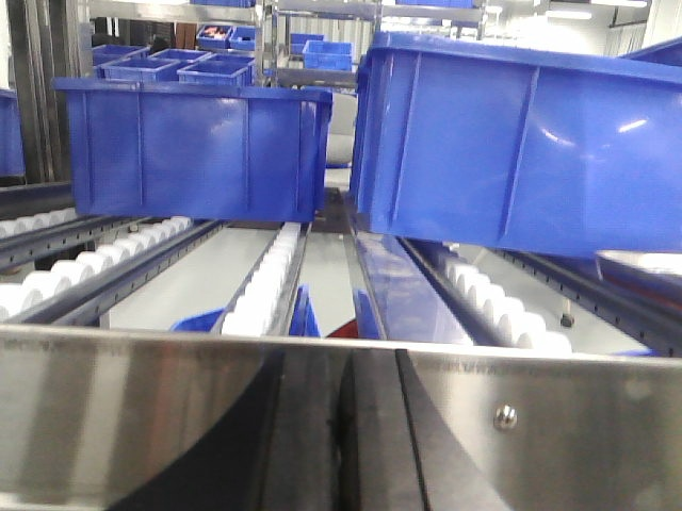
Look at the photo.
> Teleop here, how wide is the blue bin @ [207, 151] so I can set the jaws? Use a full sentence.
The blue bin @ [207, 151] has a width of 16.8 cm.
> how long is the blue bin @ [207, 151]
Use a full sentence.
The longest measurement of the blue bin @ [207, 151] is around 32.3 cm.
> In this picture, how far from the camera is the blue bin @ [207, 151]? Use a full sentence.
The blue bin @ [207, 151] is at a depth of 67.7 cm.
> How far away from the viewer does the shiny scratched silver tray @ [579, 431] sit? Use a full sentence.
The distance from the camera to the shiny scratched silver tray @ [579, 431] is 19.4 cm.
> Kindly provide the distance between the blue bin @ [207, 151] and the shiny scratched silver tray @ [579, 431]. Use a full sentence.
The distance separating the blue bin @ [207, 151] and the shiny scratched silver tray @ [579, 431] is roughly 57.0 cm.
